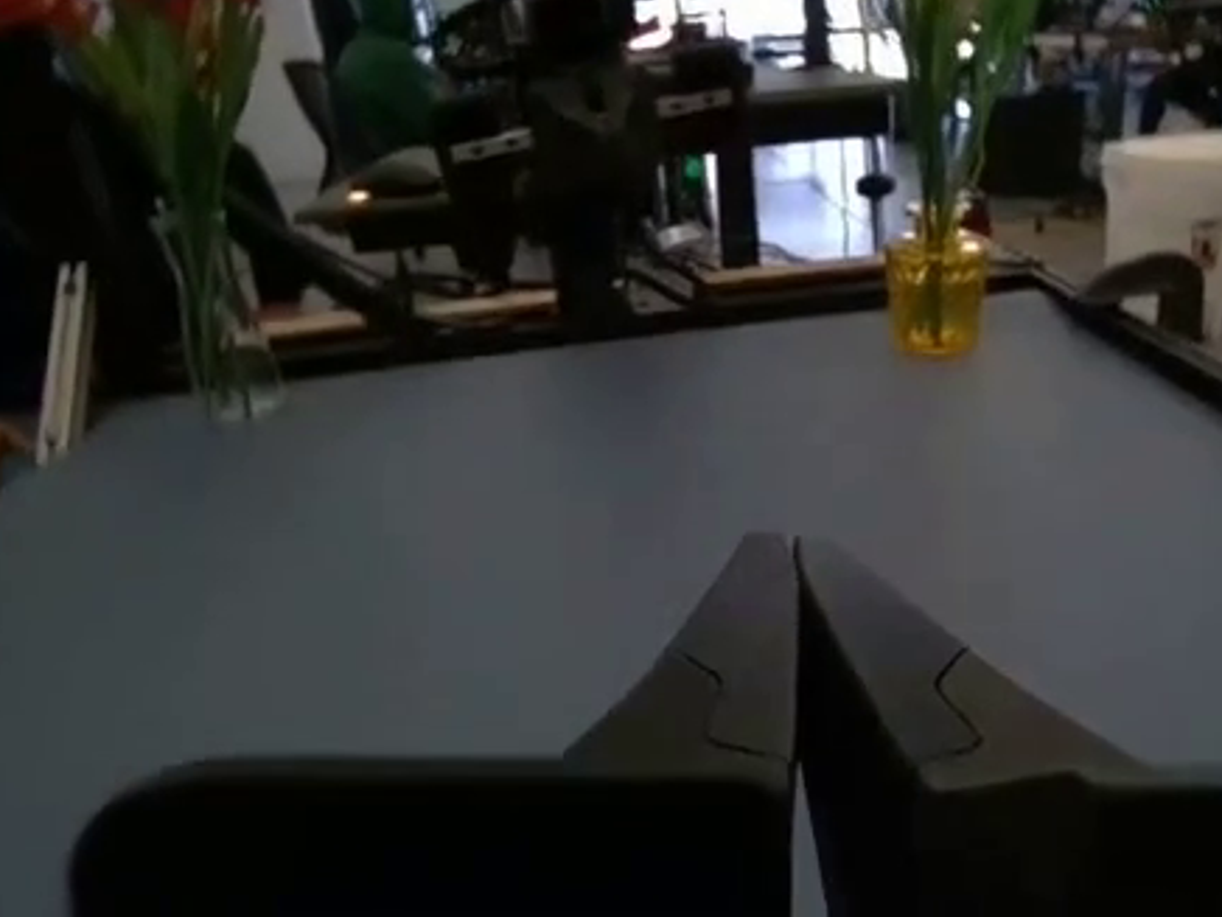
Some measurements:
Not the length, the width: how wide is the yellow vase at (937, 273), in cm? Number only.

6.3

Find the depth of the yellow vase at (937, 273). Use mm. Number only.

621

